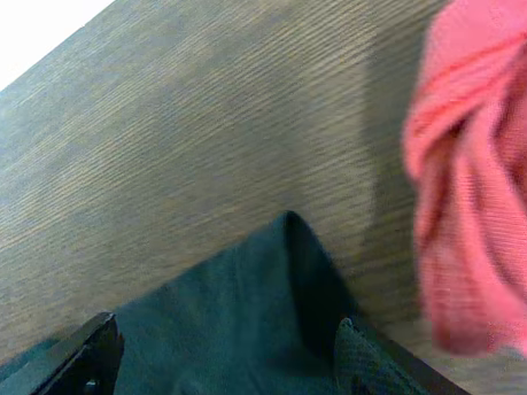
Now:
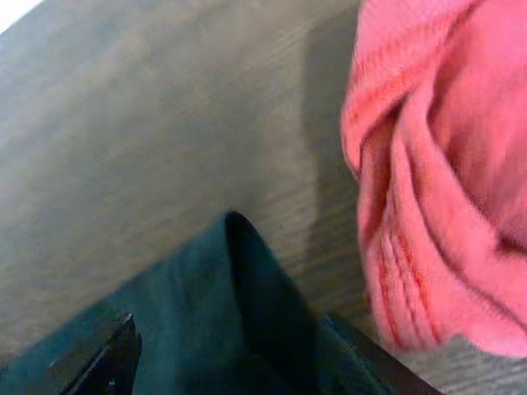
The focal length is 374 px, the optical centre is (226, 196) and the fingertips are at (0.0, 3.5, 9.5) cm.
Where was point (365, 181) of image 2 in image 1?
[425, 193]
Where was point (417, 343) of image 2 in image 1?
[466, 349]
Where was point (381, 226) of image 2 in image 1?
[437, 237]
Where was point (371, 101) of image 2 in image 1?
[435, 116]
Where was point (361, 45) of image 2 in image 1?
[428, 62]
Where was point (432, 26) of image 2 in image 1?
[501, 48]
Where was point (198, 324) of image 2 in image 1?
[254, 314]
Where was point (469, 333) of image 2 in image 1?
[520, 345]
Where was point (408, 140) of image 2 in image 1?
[471, 157]
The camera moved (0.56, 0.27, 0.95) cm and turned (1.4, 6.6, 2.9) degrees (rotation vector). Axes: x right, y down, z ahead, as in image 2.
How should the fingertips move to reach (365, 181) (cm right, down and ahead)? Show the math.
Same point in image 1: (425, 193)
Lens distortion: small, but the shift is too small to rely on once the turn is undone
Estimated depth ≈ 9.2 cm
Right of the camera = (x − centre x) × depth ÷ focal length = (365 − 226) × 9.2 ÷ 374 = 3.4 cm
Down from the camera = (y − centre y) × depth ÷ focal length = (181 − 196) × 9.2 ÷ 374 = -0.4 cm
Offset = (right, down, depth) − fingertips = (3.4, -0.4, 9.2) − (0.0, 3.5, 9.5) = (3.4, -3.9, -0.3) cm
Between the fingers? no
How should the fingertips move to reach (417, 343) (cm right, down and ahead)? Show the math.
Same point in image 1: (466, 349)
Lens distortion: small
Without the rotation = (466, 349) rotated by (-1.4, -6.6, -2.9) degrees = (418, 339)
Shift in y = 339 − 343 = -4 px, too small to triangulate
Estimated depth ≈ 7.7 cm
Right of the camera = (x − centre x) × depth ÷ focal length = (417 − 226) × 7.7 ÷ 374 = 3.9 cm
Down from the camera = (y − centre y) × depth ÷ focal length = (343 − 196) × 7.7 ÷ 374 = 3.0 cm
Offset = (right, down, depth) − fingertips = (3.9, 3.0, 7.7) − (0.0, 3.5, 9.5) = (3.9, -0.5, -1.8) cm
Between the fingers? maybe
